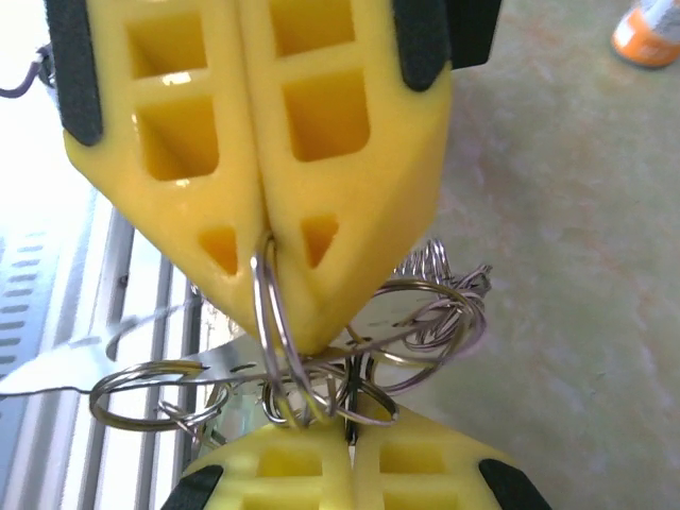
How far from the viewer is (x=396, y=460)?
73 mm

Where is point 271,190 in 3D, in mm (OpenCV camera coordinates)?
(-9, -8, 51)

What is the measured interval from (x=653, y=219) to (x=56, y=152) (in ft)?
1.436

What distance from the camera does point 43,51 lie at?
0.359 metres

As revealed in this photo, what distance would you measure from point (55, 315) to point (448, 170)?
280mm

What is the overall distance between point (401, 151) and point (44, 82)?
419 millimetres

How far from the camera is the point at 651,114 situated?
0.315 metres

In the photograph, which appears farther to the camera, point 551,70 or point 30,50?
point 30,50

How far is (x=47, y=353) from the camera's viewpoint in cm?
24.9

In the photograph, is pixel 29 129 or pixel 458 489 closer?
pixel 458 489

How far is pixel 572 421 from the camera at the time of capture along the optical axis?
0.223 m

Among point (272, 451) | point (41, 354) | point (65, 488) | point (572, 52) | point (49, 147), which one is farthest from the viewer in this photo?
point (572, 52)

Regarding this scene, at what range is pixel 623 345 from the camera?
24.0cm

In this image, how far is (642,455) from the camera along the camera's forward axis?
0.706ft

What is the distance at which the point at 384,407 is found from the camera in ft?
0.276

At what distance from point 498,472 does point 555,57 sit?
0.380 m

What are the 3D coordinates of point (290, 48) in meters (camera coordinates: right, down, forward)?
(-0.007, -0.028, 0.055)
